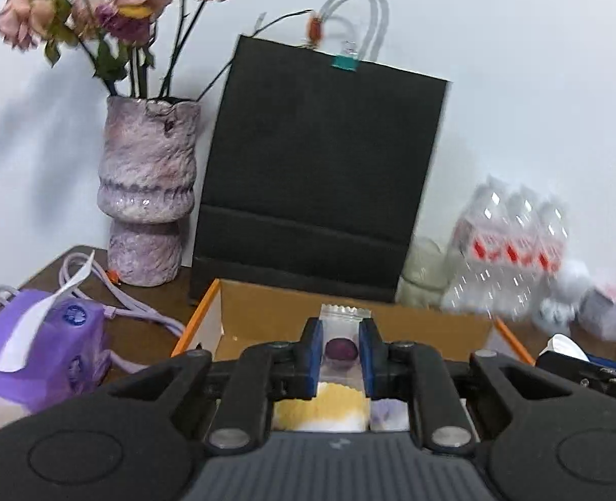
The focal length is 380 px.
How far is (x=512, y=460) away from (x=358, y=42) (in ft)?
1.735

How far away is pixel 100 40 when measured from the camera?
34.4 centimetres

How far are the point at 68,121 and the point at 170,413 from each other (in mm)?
617

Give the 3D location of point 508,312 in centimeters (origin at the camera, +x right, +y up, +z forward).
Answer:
(34.1, -10.9, 57.8)

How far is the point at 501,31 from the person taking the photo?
0.448m

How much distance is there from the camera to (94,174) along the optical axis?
530mm

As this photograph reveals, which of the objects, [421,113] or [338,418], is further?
[421,113]

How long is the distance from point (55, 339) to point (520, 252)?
0.588 m

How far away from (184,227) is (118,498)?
51.2 centimetres

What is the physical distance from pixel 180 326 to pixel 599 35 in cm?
78.8

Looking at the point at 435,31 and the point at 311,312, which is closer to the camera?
the point at 311,312

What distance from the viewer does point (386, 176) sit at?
419 millimetres

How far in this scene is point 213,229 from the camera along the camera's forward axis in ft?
1.433

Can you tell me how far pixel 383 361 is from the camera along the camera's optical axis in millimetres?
102

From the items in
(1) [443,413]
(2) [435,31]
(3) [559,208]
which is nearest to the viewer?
(1) [443,413]

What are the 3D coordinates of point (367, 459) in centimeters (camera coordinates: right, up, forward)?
(0.9, -3.4, 5.4)

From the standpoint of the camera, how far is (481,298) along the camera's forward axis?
1.837 ft

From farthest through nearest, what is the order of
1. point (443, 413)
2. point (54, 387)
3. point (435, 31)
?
point (435, 31)
point (54, 387)
point (443, 413)

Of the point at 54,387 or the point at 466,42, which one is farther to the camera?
the point at 466,42

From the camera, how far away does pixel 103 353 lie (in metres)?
0.303

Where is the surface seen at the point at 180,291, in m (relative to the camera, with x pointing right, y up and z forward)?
(-0.172, -0.056, 0.488)

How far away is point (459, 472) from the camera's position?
0.160ft

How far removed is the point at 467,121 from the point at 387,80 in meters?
0.184
